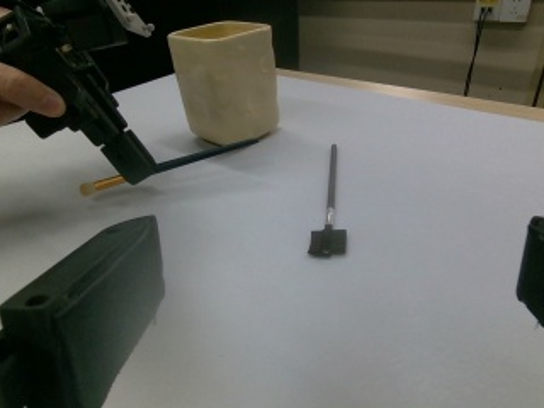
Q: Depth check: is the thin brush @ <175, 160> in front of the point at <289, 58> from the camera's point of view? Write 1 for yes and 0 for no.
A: 1
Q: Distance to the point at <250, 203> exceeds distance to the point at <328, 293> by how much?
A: 8.9 centimeters
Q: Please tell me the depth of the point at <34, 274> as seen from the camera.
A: 26.4 centimeters
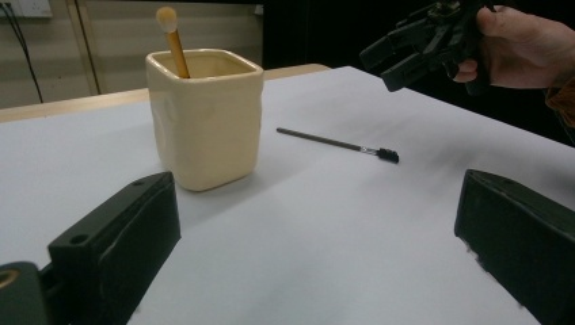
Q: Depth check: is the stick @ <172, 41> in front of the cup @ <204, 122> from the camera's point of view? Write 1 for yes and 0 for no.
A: 1
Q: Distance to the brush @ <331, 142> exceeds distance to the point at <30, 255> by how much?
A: 18.0 centimeters
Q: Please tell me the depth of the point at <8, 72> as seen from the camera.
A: 105.8 centimeters
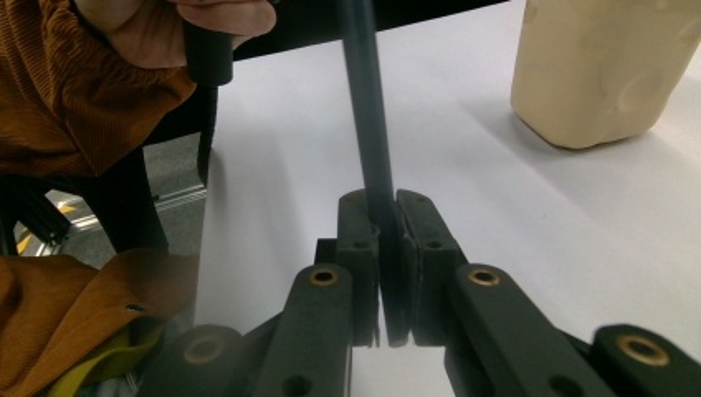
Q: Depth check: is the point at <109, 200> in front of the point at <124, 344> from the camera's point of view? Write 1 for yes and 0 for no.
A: 0
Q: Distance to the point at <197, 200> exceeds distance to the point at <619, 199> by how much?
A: 121.0 centimeters
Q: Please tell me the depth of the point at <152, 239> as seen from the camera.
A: 50.6 centimeters
